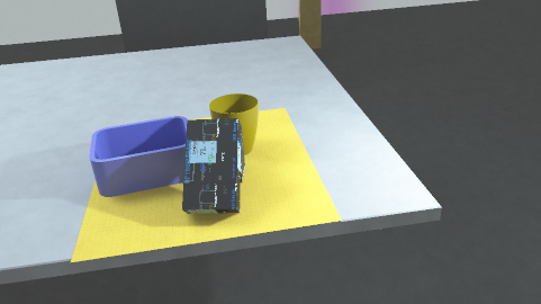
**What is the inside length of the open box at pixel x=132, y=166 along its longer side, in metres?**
Roughly 0.17 metres

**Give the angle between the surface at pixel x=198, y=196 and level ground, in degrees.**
Roughly 43°

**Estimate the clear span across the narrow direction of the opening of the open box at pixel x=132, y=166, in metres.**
Roughly 0.12 metres

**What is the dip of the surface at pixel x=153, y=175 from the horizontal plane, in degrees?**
Roughly 90°

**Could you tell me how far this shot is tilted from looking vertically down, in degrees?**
Roughly 60°

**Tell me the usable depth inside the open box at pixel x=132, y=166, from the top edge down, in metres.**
Roughly 0.06 metres

